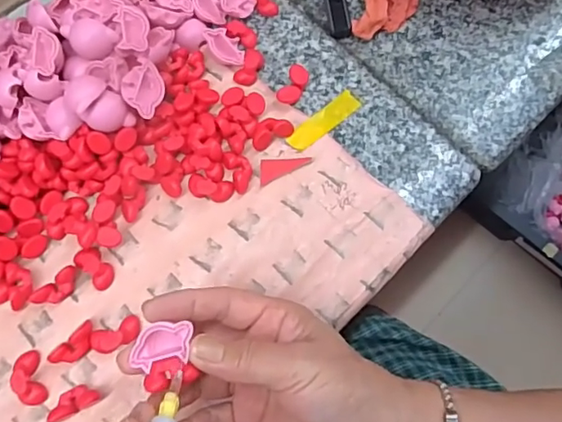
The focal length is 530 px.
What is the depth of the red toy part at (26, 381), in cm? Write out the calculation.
Edges: (24, 353), (35, 405)
Physical size: about 3.3 cm
Size in the image = sqrt((35 - 24)^2 + (405 - 353)^2) = 53 px
Depth = focal length * physical size / size in the image = 530 * 3.3 / 53 = 33.0 cm
